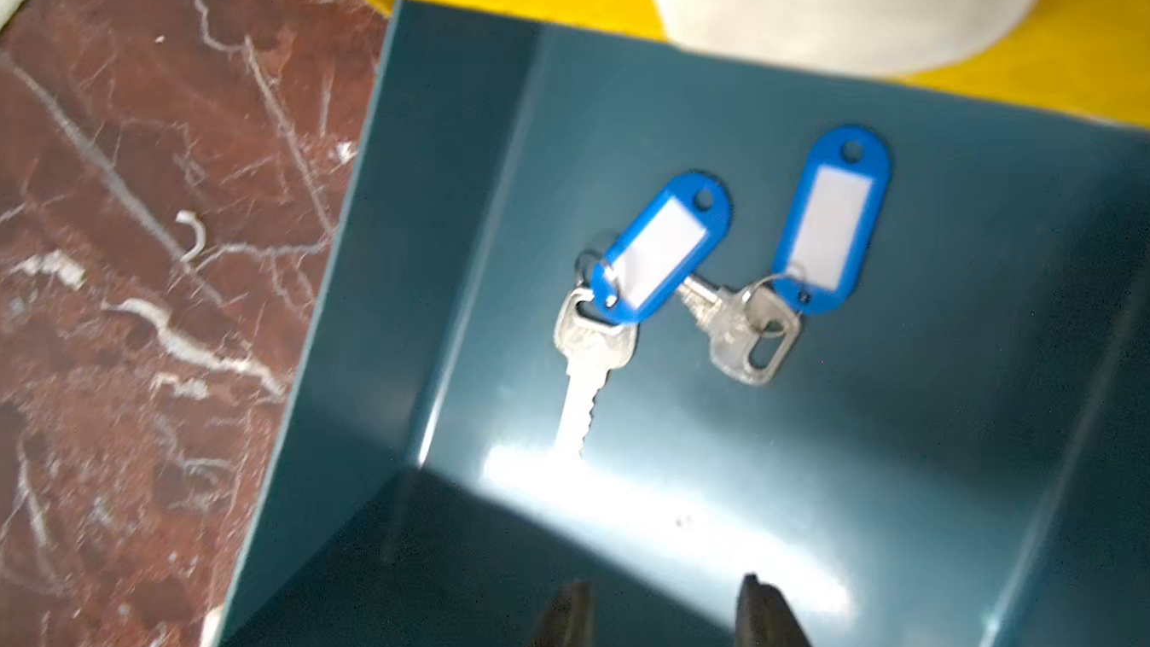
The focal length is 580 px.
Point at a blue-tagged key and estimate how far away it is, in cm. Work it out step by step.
Position in the image: (848, 163)
Edge pixels: (792, 207), (871, 233)
Size in the image = √((871 - 792)² + (233 - 207)²) = 83 px
Real size ≈ 2.2 cm
Distance = focal length · real size / size in the image = 580 · 2.2 / 83 = 15.4 cm
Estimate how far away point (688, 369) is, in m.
0.174
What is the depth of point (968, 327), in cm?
15.5
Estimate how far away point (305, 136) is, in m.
0.295
